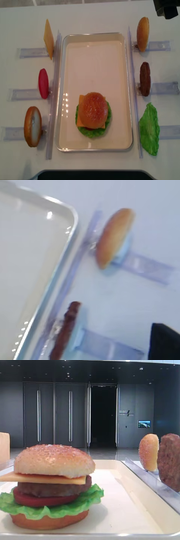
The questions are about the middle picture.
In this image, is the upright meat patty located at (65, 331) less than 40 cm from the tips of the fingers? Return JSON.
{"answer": true}
